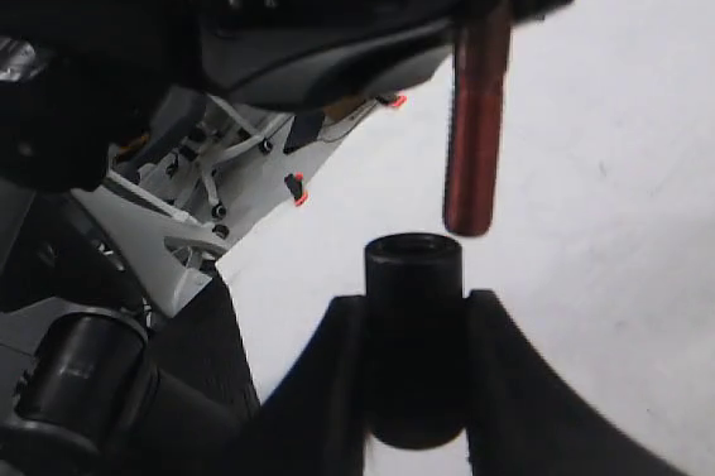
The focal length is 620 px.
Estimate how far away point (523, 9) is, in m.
0.107
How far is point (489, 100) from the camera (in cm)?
11.0
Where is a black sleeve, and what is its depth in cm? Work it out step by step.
Position in the image: (414, 330)
Edge pixels: (411, 234), (418, 450)
Apparent size = sqrt((418 - 411)**2 + (450 - 234)**2) = 216 px
Real size ~ 3.6 cm
Distance = focal length * real size / apparent size = 620 * 3.6 / 216 = 10.3 cm
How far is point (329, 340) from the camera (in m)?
0.098
